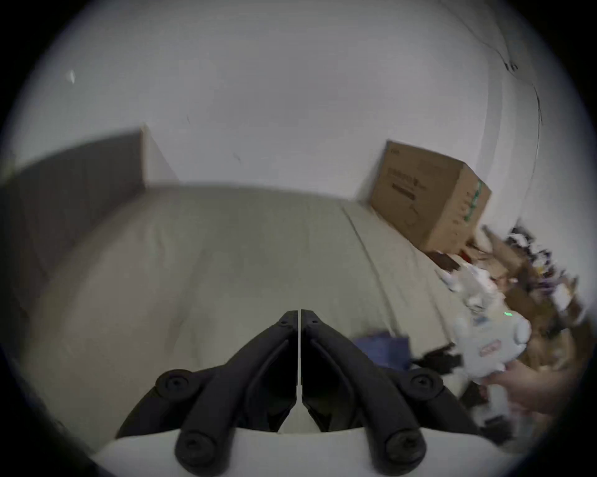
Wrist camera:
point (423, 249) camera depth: 75.6 cm.
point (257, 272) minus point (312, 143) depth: -51.1 cm.
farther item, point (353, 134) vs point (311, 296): Point (353, 134).
